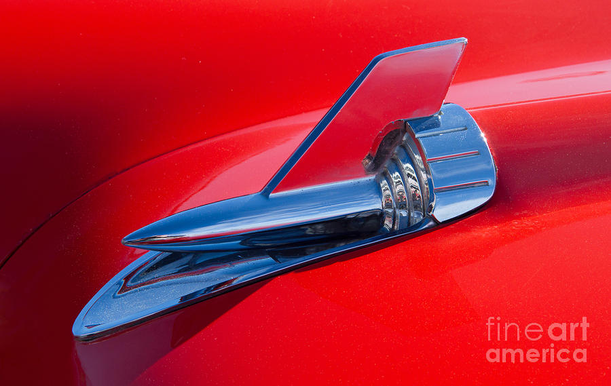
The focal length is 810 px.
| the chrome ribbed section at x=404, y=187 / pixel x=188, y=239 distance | 5.6 in |
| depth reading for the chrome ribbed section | 20.9 in |
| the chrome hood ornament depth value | 21.1 in |
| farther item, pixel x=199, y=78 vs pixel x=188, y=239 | pixel x=199, y=78 |
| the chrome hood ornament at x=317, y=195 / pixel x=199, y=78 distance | 8.1 in |
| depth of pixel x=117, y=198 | 24.1 in |
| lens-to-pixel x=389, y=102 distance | 20.6 in |
